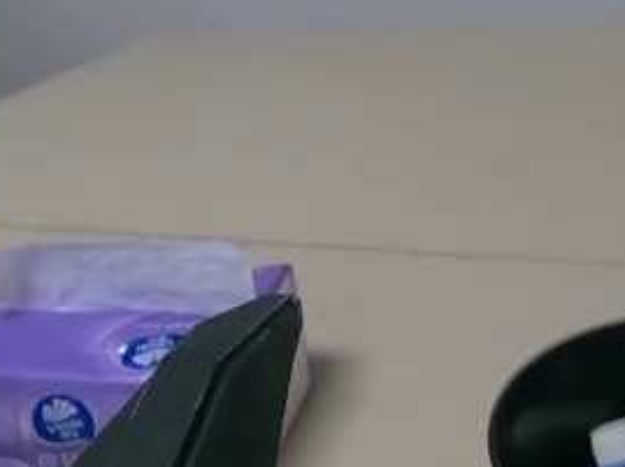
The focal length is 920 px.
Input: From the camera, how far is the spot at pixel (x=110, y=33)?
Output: Around 1654 mm.
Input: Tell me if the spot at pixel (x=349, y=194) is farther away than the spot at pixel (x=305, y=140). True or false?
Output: False.
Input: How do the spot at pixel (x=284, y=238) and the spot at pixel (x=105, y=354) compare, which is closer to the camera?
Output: The spot at pixel (x=105, y=354).
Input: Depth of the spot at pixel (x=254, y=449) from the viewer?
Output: Around 108 mm.
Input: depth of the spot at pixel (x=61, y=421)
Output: Around 339 mm.
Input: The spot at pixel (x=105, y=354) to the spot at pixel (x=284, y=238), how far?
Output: Around 245 mm.
